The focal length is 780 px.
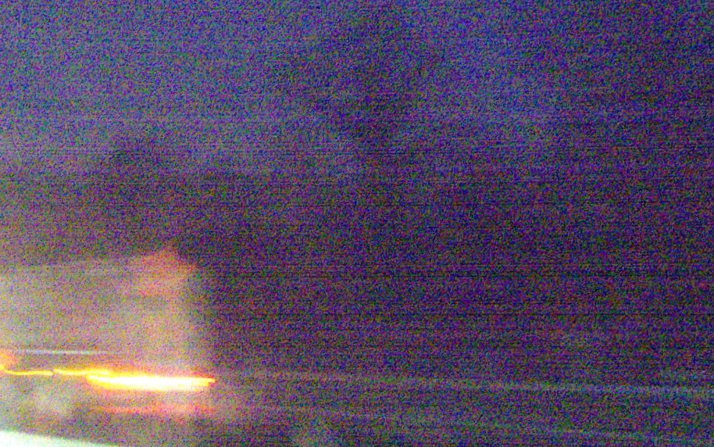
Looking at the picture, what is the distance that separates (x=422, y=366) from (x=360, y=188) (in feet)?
74.8

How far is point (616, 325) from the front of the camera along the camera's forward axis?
35.9m

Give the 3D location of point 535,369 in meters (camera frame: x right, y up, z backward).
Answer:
(7.35, -6.02, -34.27)

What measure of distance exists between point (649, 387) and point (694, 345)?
663cm

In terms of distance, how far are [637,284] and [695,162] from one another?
5349 millimetres

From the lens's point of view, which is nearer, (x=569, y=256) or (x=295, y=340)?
(x=569, y=256)

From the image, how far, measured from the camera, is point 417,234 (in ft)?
145

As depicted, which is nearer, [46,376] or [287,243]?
[46,376]

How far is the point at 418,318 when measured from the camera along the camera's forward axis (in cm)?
4072

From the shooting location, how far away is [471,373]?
35010mm

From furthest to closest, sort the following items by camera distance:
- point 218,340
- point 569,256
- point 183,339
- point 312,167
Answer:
point 312,167, point 569,256, point 218,340, point 183,339

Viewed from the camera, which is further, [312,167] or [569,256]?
[312,167]

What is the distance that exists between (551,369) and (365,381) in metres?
7.58

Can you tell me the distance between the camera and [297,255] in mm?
41351

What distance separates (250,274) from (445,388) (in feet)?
39.5

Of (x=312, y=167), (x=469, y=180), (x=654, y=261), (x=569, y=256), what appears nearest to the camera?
(x=654, y=261)

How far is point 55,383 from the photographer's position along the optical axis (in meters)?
22.4

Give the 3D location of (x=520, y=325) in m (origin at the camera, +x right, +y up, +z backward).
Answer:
(7.42, -4.68, -37.88)

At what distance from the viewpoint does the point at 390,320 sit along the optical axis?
137 feet

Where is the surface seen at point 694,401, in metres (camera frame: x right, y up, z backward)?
(10.66, -5.65, -26.95)

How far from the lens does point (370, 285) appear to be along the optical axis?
56.4 meters

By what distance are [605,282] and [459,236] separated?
1525 centimetres

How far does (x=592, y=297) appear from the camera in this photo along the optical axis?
29.8 m
